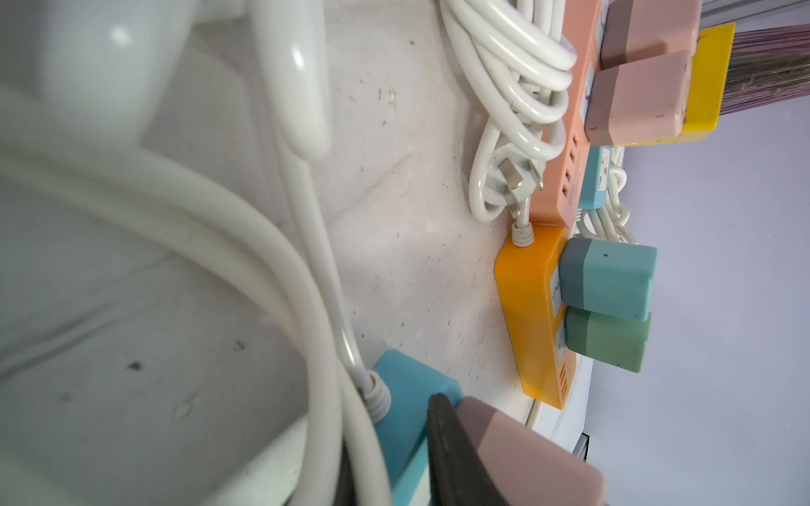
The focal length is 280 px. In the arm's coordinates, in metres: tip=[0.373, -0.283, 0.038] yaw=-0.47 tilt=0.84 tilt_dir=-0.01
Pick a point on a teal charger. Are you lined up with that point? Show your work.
Teal charger: pixel (606, 271)
Spot straight below the gripper: (399, 409)
Gap right in the picture ≈ 0.142 m
Gap up in the picture ≈ 0.027 m
Picture right, in the arm's axes = (cos(yaw), sin(yaw)) = (cos(-0.47), sin(-0.47)) = (0.892, -0.453)
Picture up, in the arm's axes = (-sin(yaw), cos(yaw)) = (0.453, 0.892)
Move = gap right · picture right + gap up · picture up = 0.142 · (0.892, -0.453) + 0.027 · (0.453, 0.892) = (0.139, -0.040) m
Target = tip + move = (0.373, -0.283) + (0.139, -0.040) = (0.512, -0.323) m
Distance to move = √(0.139² + (-0.040)²) = 0.145 m
Lined up (within 0.02 m)? 0.145 ≥ 0.02, so no
